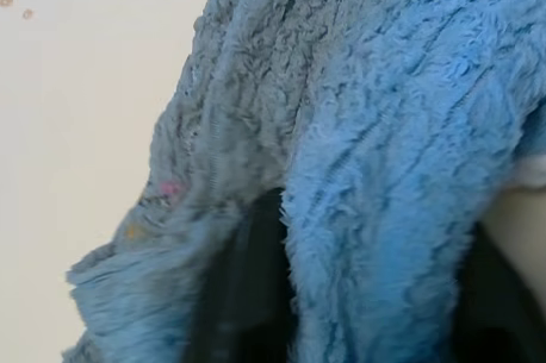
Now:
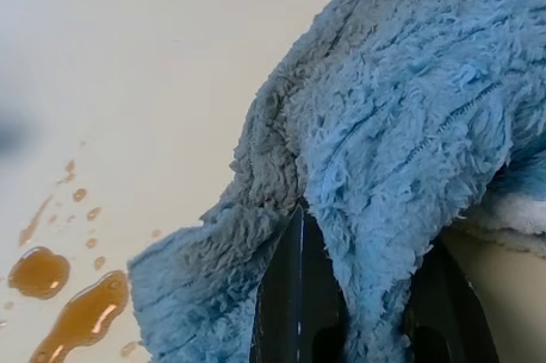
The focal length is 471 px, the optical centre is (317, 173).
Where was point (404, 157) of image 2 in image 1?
moved
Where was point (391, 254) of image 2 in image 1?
moved
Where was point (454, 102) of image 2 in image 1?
moved
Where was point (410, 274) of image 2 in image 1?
on the gripper
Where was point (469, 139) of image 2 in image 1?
moved
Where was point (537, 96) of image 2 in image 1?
moved
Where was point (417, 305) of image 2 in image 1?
on the gripper
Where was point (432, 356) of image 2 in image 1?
on the gripper
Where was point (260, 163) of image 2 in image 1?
moved
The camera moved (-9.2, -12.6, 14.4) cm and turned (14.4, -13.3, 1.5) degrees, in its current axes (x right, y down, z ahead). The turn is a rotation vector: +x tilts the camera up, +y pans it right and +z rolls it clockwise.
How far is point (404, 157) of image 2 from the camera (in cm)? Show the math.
Match in image 1: it moved, so can't triangulate
Depth ≈ 8.9 cm
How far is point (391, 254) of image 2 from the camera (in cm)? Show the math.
Match in image 1: it moved, so can't triangulate
Depth ≈ 8.3 cm
